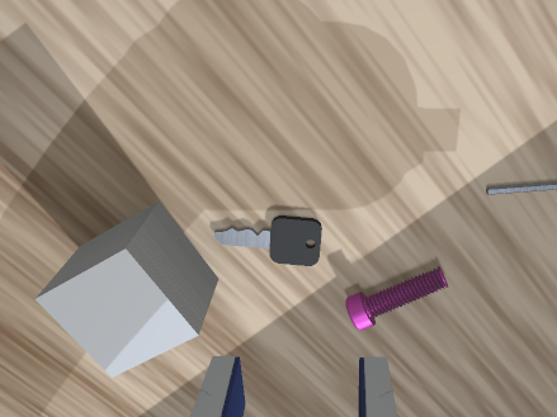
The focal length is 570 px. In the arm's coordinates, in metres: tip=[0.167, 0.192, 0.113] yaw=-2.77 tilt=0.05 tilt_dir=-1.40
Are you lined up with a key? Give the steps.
Key: at (281, 240)
Where the gripper would land: (315, 206)
Error right in the picture ~ -0.014 m
Error up in the picture ~ -0.013 m
Picture right, in the arm's axes = (cos(yaw), sin(yaw)) = (cos(-2.77), sin(-2.77)) = (-0.932, -0.363)
Picture up, in the arm's axes = (-sin(yaw), cos(yaw)) = (0.363, -0.932)
Move = error right * picture right + error up * picture up = -0.014 * (-0.932, -0.363) + (-0.013) * (0.363, -0.932) = (0.008, 0.017) m
New position = tip + move = (0.167, 0.192) + (0.008, 0.017) = (0.175, 0.209) m
Length of the move = sqrt(0.008**2 + 0.017**2) = 0.019 m
Lined up (within 0.02 m)? 0.019 < 0.02, so yes
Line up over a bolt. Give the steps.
Bolt: at (392, 298)
Where the gripper would land: (315, 206)
Error right in the picture ~ 0.032 m
Error up in the picture ~ -0.036 m
Picture right, in the arm's axes = (cos(yaw), sin(yaw)) = (cos(-2.77), sin(-2.77)) = (-0.932, -0.363)
Picture up, in the arm's axes = (-sin(yaw), cos(yaw)) = (0.363, -0.932)
Move = error right * picture right + error up * picture up = 0.032 * (-0.932, -0.363) + (-0.036) * (0.363, -0.932) = (-0.043, 0.022) m
New position = tip + move = (0.167, 0.192) + (-0.043, 0.022) = (0.124, 0.214) m
Length of the move = sqrt((-0.043)**2 + 0.022**2) = 0.048 m
Lined up already (within 0.02 m)? 0.048 >= 0.02, so no
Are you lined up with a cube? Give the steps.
Cube: at (132, 292)
Where the gripper would land: (315, 206)
Error right in the picture ~ -0.062 m
Error up in the picture ~ -0.015 m
Picture right, in the arm's axes = (cos(yaw), sin(yaw)) = (cos(-2.77), sin(-2.77)) = (-0.932, -0.363)
Picture up, in the arm's axes = (-sin(yaw), cos(yaw)) = (0.363, -0.932)
Move = error right * picture right + error up * picture up = -0.062 * (-0.932, -0.363) + (-0.015) * (0.363, -0.932) = (0.052, 0.036) m
New position = tip + move = (0.167, 0.192) + (0.052, 0.036) = (0.219, 0.228) m
Length of the move = sqrt(0.052**2 + 0.036**2) = 0.063 m
Lined up (within 0.02 m)? 0.063 >= 0.02, so no
